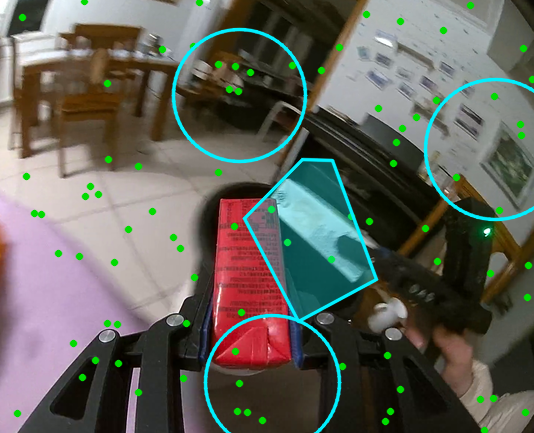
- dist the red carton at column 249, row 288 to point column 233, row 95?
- 3.04 m.
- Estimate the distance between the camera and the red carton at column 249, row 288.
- 0.08 m.
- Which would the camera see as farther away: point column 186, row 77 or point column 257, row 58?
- Point column 257, row 58.
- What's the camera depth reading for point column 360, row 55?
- 1.75 m.
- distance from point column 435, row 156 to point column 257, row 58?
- 4.12 m.
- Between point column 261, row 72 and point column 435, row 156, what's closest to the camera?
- Point column 435, row 156.
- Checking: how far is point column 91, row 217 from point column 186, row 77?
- 2.76 m.
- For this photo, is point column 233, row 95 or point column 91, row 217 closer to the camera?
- Point column 91, row 217.
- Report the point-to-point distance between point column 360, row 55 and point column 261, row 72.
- 2.25 m.
